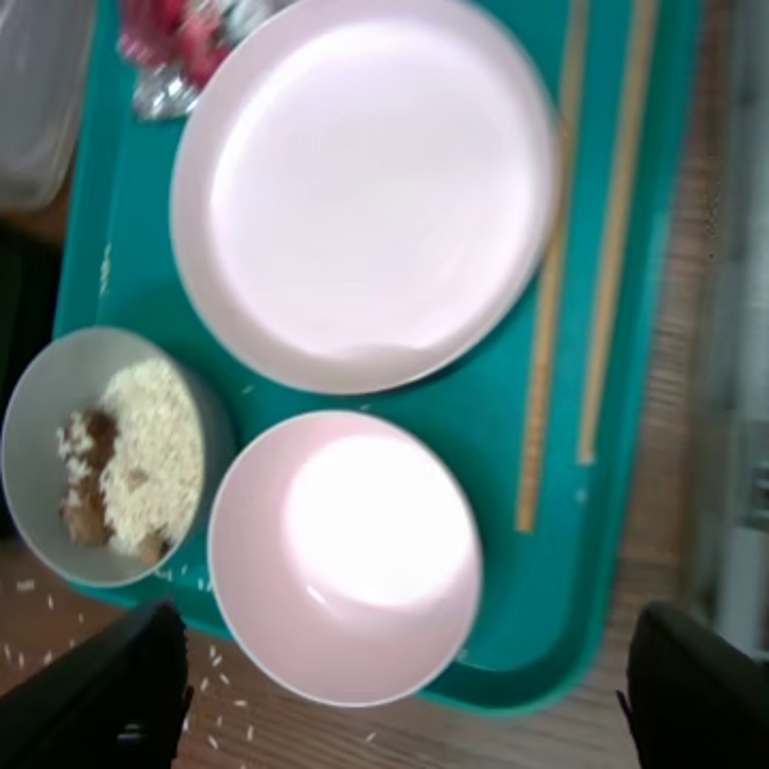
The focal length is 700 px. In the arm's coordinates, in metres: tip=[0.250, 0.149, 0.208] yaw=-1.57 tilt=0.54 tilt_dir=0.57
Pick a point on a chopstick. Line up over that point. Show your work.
Chopstick: at (588, 438)
Going straight down, the gripper lands at: (558, 472)
Error right in the picture ≈ 0.013 m
Error up in the picture ≈ 0.015 m
Picture right, in the arm's axes = (cos(yaw), sin(yaw)) = (cos(-1.57), sin(-1.57)) = (0.001, -1.000)
Picture up, in the arm's axes = (-sin(yaw), cos(yaw)) = (1.000, 0.001)
Move = error right × picture right + error up × picture up = 0.013 × (0.001, -1.000) + 0.015 × (1.000, 0.001) = (0.015, -0.013) m
Goal = tip + move = (0.250, 0.149) + (0.015, -0.013) = (0.265, 0.136) m
Distance to move = √(0.015² + (-0.013)²) = 0.01985 m
Lined up before the move (within 0.02 m)? 0.01985 < 0.02, so yes
